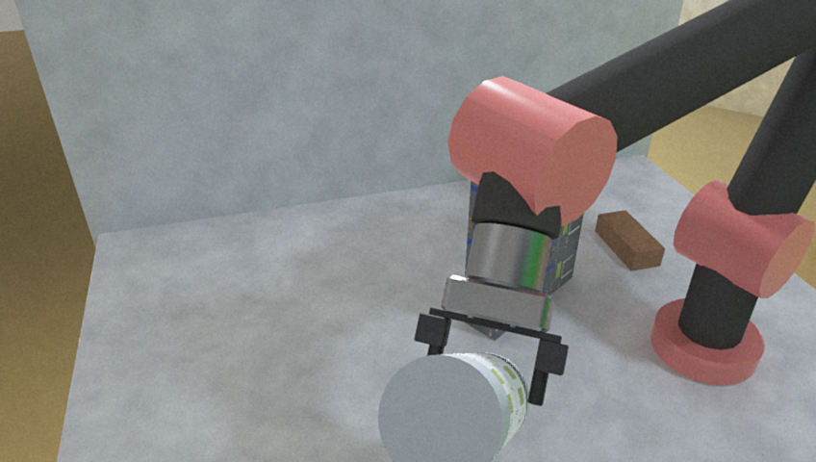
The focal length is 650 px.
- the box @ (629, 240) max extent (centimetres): 11.5
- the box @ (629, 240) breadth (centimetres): 6.0
